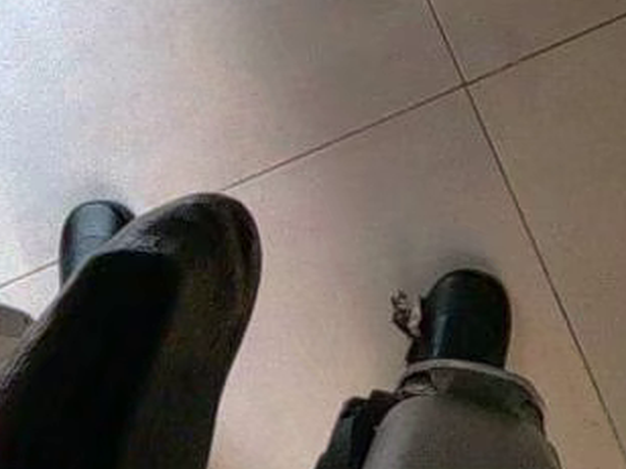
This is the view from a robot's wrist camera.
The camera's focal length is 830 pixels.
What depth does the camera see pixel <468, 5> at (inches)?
23.9
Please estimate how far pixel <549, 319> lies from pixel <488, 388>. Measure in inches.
10.2
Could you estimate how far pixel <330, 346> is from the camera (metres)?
0.653
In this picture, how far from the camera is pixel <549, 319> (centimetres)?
62.0
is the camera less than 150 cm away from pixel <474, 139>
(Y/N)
Y
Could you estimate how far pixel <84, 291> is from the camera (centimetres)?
7.6
